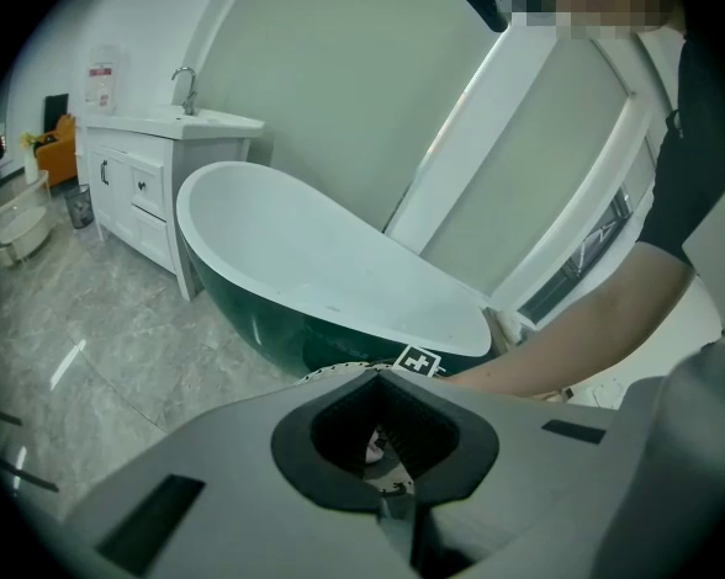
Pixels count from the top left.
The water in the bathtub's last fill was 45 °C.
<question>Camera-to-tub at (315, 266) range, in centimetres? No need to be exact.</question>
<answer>101 cm.</answer>
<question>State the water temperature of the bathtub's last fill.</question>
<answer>45 °C</answer>
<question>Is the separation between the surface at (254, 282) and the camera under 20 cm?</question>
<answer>No.</answer>
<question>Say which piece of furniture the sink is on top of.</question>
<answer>The sink is on top of a white cabinet with doors and drawers.</answer>
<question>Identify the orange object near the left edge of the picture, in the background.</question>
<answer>It is an orange chair.</answer>
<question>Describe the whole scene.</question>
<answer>A freestanding bathtub, white inside and dark green outside, stands on a grey marbled floor beside a white sink cabinet. An orange chair and a small bin are in the background on the left. A person's arm reaches in from the right, and part of the grey and black gripper fills the bottom of the view.</answer>
